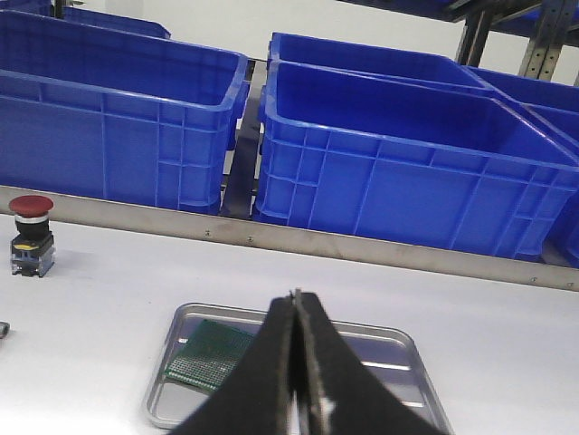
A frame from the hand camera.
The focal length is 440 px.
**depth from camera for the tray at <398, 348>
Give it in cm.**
44.6

